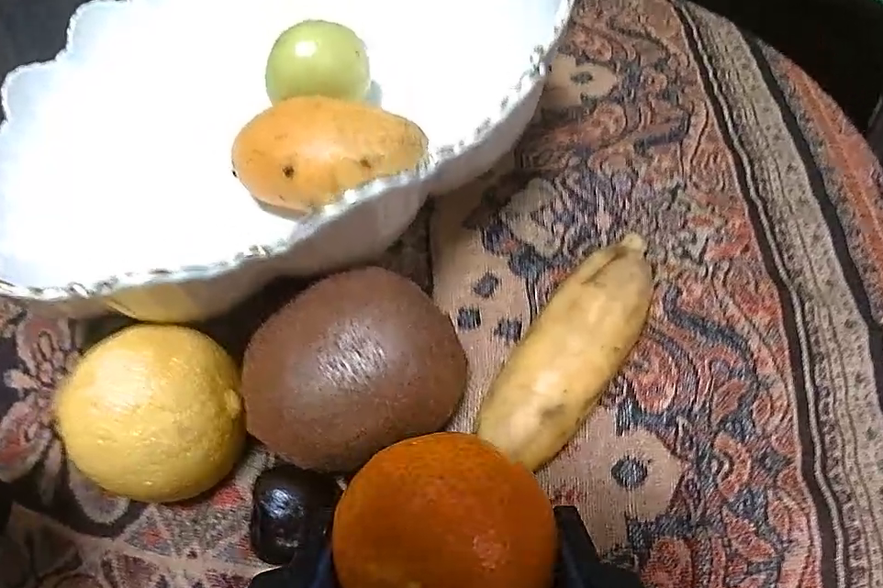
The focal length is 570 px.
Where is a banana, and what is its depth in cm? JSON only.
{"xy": [580, 339], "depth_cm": 15.7}
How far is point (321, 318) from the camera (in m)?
0.14
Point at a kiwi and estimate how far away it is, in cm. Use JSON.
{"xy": [355, 368], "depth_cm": 14.0}
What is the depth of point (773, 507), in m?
0.15
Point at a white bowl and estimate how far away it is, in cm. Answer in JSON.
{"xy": [106, 190], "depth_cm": 23.3}
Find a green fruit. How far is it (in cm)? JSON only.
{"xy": [320, 58], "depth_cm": 20.4}
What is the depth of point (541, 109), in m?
0.24
